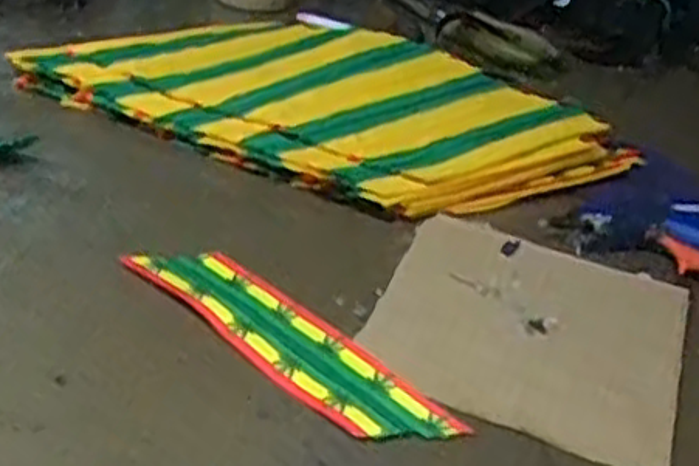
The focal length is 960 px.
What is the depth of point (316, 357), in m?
0.47
